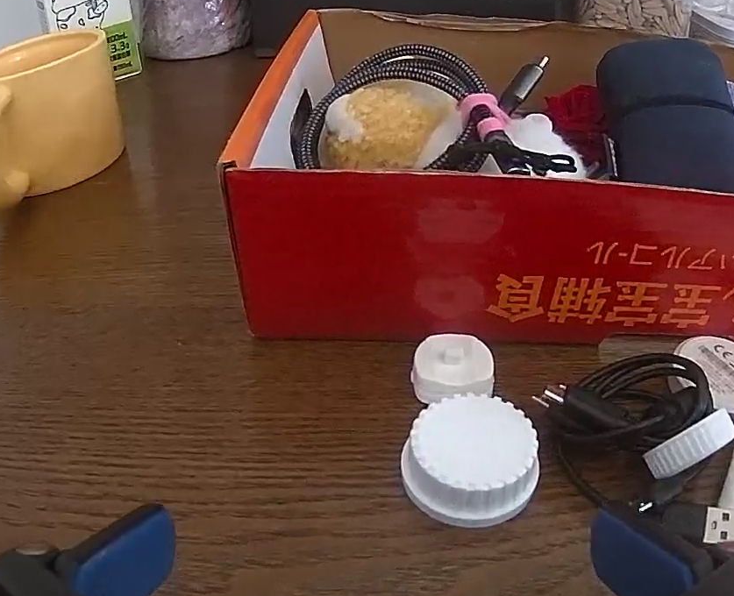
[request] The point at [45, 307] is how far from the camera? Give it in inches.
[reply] 10.4 in.
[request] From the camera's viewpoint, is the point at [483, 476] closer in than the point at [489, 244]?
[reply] Yes.
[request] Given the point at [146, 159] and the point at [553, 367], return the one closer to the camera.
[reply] The point at [553, 367].
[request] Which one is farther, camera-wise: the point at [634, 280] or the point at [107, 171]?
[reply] The point at [107, 171].
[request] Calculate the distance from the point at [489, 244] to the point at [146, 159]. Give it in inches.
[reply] 9.8 in.
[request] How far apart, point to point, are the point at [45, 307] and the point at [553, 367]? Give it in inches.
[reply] 8.4 in.
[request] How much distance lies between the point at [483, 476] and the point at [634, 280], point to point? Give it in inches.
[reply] 3.6 in.
